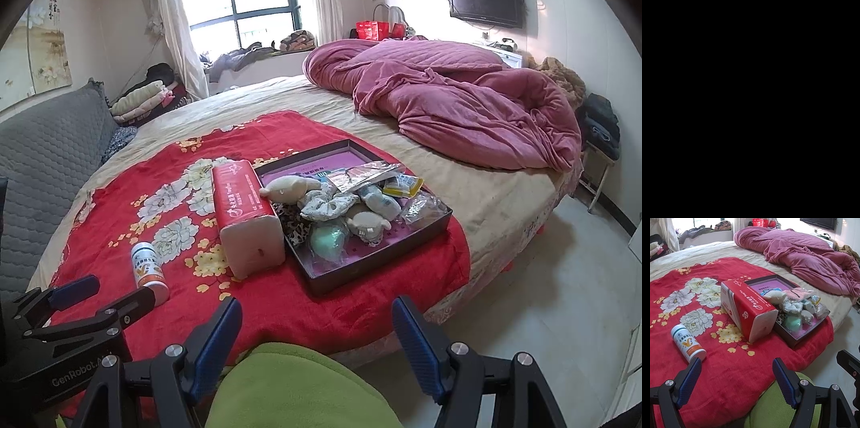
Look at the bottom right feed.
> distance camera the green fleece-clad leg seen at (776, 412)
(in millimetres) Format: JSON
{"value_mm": 175}
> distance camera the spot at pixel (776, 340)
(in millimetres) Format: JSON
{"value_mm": 297}
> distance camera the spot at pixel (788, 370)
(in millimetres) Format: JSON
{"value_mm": 93}
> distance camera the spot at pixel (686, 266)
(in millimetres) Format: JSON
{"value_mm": 674}
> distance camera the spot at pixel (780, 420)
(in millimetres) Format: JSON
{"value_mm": 161}
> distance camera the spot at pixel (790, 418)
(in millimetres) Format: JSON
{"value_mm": 159}
